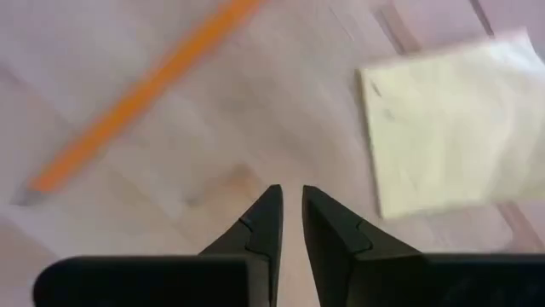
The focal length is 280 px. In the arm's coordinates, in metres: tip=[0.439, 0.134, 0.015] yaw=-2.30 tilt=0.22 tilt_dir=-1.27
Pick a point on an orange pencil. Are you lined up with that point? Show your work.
Orange pencil: pixel (146, 83)
Going straight down, the gripper lands at: (288, 184)
Offset right in the image ≈ -0.061 m
Offset up in the image ≈ 0.046 m
Image right, in the arm's axes = (cos(yaw), sin(yaw)) = (cos(-2.30), sin(-2.30)) = (-0.666, -0.746)
Image up, in the arm's axes = (-sin(yaw), cos(yaw)) = (0.746, -0.666)
Move = offset right × image right + offset up × image up = -0.061 × (-0.666, -0.746) + 0.046 × (0.746, -0.666) = (0.075, 0.015) m
Target = tip + move = (0.439, 0.134) + (0.075, 0.015) = (0.514, 0.149) m
Length of the move = √(0.075² + 0.015²) = 0.076 m
Lined up (within 0.02 m)? 0.076 ≥ 0.02, so no
